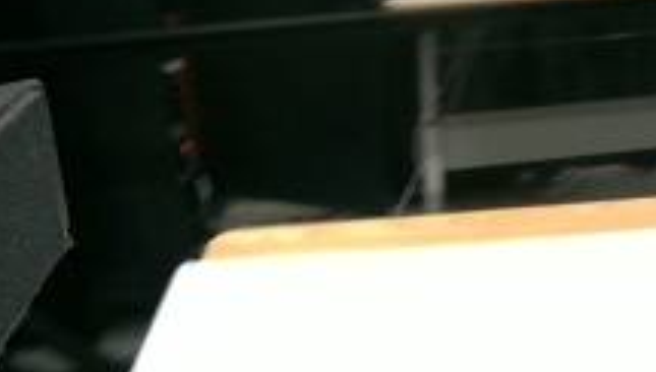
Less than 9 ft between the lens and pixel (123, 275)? yes
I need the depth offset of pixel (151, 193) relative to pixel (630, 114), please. about -1.0 ft
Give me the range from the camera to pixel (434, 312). about 1.3 ft
